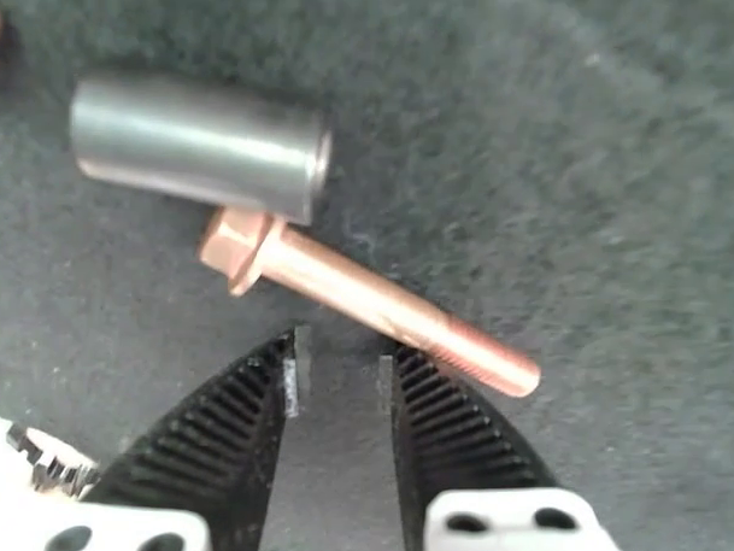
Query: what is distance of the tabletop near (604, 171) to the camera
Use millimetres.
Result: 97 mm.
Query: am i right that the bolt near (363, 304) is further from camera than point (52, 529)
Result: Yes.
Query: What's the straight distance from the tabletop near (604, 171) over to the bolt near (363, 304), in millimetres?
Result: 54 mm.
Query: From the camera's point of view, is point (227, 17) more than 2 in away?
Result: Yes.
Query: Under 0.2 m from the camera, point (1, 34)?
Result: Yes.
